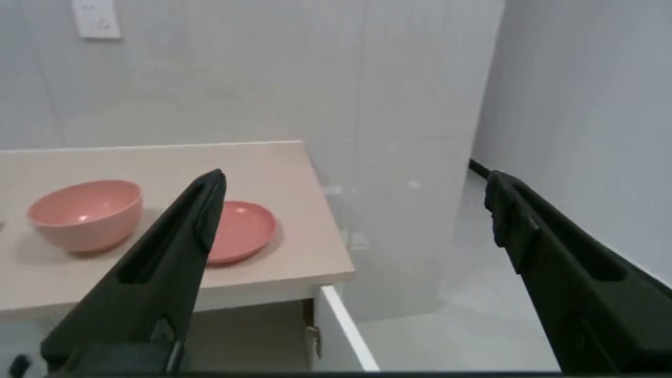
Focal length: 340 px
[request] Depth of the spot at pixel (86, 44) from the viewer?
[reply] 77.9 centimetres
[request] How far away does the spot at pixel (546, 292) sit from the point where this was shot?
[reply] 8.7 centimetres
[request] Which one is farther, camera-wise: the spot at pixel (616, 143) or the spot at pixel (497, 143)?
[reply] The spot at pixel (497, 143)
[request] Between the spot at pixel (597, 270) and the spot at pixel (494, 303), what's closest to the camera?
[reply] The spot at pixel (597, 270)
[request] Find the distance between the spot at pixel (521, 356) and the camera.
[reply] 118.6 centimetres
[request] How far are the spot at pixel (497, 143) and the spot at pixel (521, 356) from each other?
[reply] 134.8 centimetres
